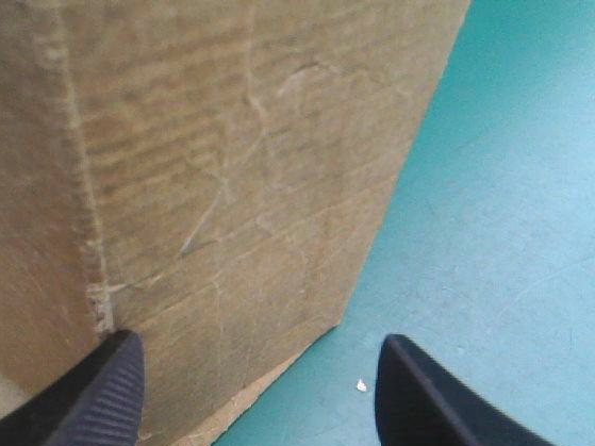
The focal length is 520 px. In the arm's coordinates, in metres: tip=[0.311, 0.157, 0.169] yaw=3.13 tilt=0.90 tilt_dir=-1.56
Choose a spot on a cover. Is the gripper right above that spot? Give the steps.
Cover: pixel (254, 202)
Spot straight below the gripper: (259, 440)
Offset right in the image ≈ -0.001 m
Offset up in the image ≈ 0.034 m
Image right, in the arm's axes = (cos(yaw), sin(yaw)) = (cos(3.13), sin(3.13)) = (-1.000, 0.012)
Image up, in the arm's axes = (-sin(yaw), cos(yaw)) = (-0.012, -1.000)
Move = offset right × image right + offset up × image up = -0.001 × (-1.000, 0.012) + 0.034 × (-0.012, -1.000) = (0.001, -0.034) m
New position = tip + move = (0.311, 0.157) + (0.001, -0.034) = (0.312, 0.123) m
Distance to move = √(0.001² + (-0.034)²) = 0.034 m
Lined up (within 0.02 m)? 0.034 ≥ 0.02, so no
